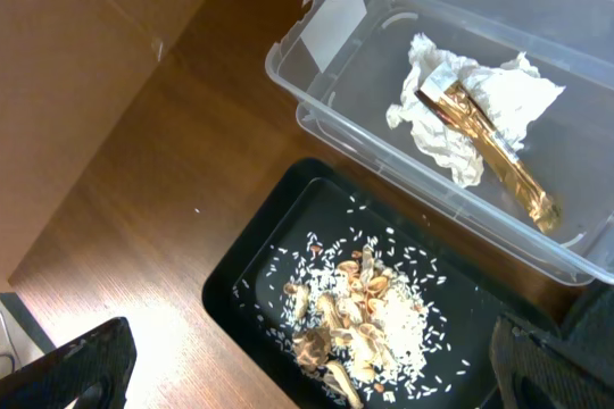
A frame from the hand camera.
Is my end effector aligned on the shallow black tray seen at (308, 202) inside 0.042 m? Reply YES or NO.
NO.
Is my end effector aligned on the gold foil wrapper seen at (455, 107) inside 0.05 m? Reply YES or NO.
NO.
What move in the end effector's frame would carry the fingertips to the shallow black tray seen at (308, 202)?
Left: 0.008 m, down: 0.100 m and forward: 0.288 m.
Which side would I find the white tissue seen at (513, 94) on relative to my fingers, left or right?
Right.
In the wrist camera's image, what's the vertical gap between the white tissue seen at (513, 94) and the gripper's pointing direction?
Up: 0.018 m.
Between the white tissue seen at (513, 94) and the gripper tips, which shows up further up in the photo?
The white tissue seen at (513, 94).
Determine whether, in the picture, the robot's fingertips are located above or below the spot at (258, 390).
Above.
